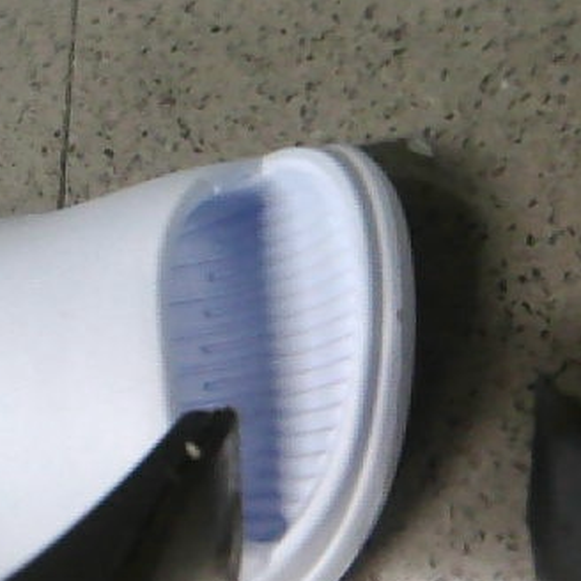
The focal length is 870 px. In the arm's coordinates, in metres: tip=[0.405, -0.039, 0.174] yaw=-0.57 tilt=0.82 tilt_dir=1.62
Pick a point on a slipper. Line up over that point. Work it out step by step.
Slipper: pixel (27, 349)
Where the gripper would land: (563, 471)
Error right in the image ≈ -0.094 m
Error up in the image ≈ 0.026 m
Image right, in the arm's axes = (cos(yaw), sin(yaw)) = (cos(-0.57), sin(-0.57)) = (0.842, -0.540)
Image up, in the arm's axes = (-sin(yaw), cos(yaw)) = (0.540, 0.842)
Move = error right · image right + error up · image up = -0.094 · (0.842, -0.540) + 0.026 · (0.540, 0.842) = (-0.065, 0.073) m
Goal = tip + move = (0.405, -0.039) + (-0.065, 0.073) = (0.340, 0.034) m
Length of the move = √((-0.065)² + 0.073²) = 0.098 m
Lined up before moving (within 0.02 m)? 0.098 ≥ 0.02, so no
